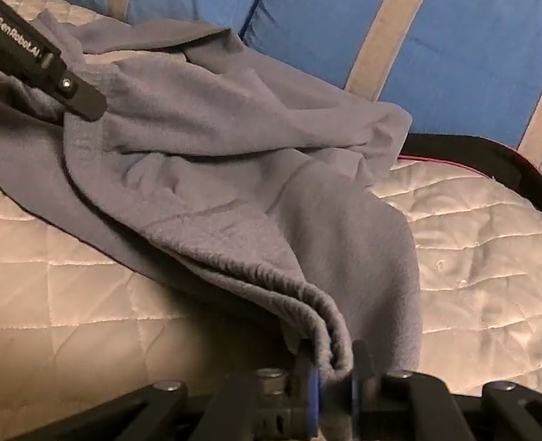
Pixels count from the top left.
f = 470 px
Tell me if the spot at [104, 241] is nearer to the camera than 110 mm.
no
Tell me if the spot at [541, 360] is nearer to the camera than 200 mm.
no
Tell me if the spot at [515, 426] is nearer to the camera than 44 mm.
no
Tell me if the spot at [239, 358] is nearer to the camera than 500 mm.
yes
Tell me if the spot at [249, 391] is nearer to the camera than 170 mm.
yes
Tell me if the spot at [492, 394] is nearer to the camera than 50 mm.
no
